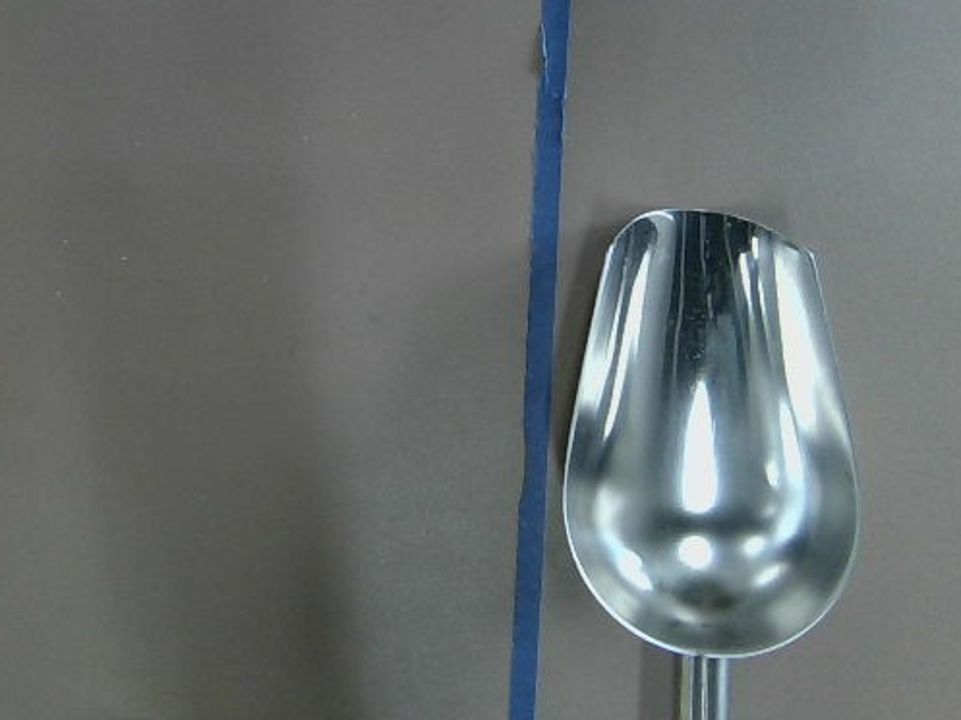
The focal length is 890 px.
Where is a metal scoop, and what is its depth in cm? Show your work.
Position in the image: (710, 496)
Edge pixels: (567, 465), (853, 465)
Apparent size = 853 - 567 = 286 px
Physical size ≈ 9.8 cm
Depth = focal length · physical size / apparent size = 890 · 9.8 / 286 = 30.5 cm
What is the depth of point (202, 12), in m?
0.330
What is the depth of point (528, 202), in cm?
33.1
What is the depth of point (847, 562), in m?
0.301
